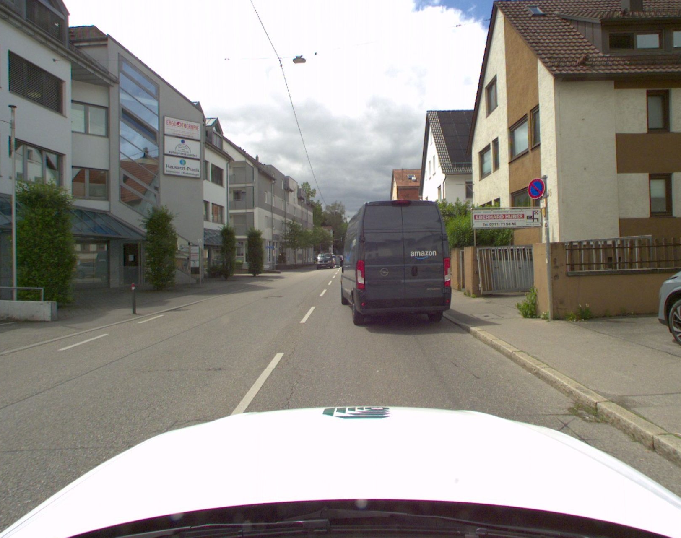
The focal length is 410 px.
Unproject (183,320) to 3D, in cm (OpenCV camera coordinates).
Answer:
(-405, 131, 1067)

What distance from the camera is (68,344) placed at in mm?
8106

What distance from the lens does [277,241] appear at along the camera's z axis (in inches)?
2075

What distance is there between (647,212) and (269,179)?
136 feet

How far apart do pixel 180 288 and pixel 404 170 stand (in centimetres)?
4567

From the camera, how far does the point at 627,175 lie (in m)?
13.4

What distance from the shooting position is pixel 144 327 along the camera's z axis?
9682 mm

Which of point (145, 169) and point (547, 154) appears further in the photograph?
point (145, 169)

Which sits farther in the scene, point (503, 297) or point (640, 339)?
point (503, 297)

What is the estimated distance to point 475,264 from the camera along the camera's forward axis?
13.5m

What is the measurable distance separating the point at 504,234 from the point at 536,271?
6.80 m

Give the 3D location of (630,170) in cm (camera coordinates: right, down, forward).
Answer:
(980, -327, 1332)

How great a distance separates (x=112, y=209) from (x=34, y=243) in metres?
8.92

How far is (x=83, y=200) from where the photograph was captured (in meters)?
20.2

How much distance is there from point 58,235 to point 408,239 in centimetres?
1110

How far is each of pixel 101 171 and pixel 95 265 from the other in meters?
4.75

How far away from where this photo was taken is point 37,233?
12.3 m

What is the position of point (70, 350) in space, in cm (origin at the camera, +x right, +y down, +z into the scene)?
(-478, 142, 741)

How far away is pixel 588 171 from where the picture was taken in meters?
13.4

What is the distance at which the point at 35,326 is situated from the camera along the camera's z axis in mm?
9879

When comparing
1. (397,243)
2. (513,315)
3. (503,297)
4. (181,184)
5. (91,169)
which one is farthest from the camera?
(181,184)

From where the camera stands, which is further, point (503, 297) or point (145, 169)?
point (145, 169)

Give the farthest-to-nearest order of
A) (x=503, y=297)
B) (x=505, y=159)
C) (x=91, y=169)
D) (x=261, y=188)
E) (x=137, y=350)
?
1. (x=261, y=188)
2. (x=91, y=169)
3. (x=505, y=159)
4. (x=503, y=297)
5. (x=137, y=350)
